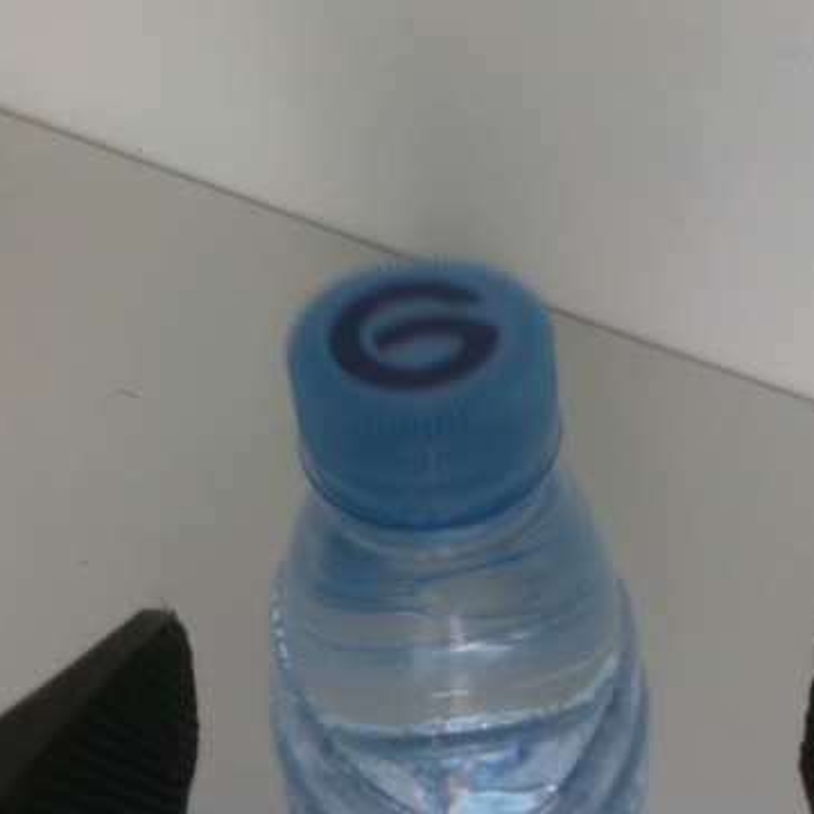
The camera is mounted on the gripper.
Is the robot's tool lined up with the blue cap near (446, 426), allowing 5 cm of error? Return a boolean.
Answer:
false
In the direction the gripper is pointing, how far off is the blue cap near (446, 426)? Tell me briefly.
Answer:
Something like 24.0 cm.
